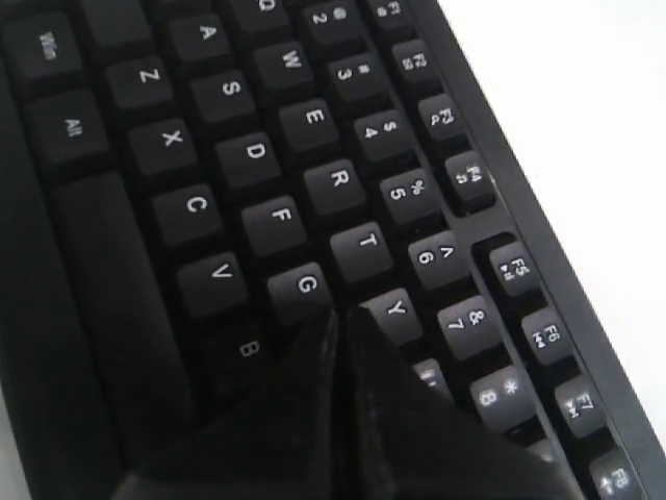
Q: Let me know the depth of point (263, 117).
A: Around 141 mm
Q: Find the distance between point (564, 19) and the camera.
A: Around 202 mm
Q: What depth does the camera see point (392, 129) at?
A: Around 144 mm
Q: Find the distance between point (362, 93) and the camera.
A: Around 146 mm
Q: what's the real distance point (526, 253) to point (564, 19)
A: Around 113 mm
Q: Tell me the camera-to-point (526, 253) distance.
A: Around 142 mm
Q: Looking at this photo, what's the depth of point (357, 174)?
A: Around 142 mm
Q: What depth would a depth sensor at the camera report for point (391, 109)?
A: Around 146 mm
